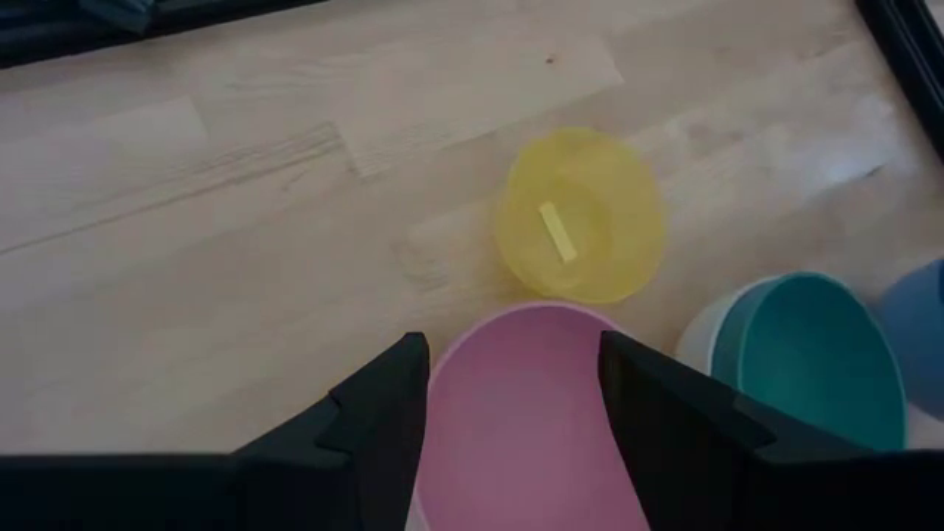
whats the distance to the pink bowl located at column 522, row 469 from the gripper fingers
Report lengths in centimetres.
22.9 cm.
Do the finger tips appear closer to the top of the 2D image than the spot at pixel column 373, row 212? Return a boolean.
False.
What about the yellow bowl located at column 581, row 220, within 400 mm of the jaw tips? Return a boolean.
True
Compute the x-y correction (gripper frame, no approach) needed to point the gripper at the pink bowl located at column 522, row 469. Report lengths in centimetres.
Right by 2.0 cm, down by 17.2 cm.
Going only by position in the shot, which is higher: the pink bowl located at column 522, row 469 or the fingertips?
The fingertips.
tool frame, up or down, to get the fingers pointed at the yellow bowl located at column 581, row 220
Down.
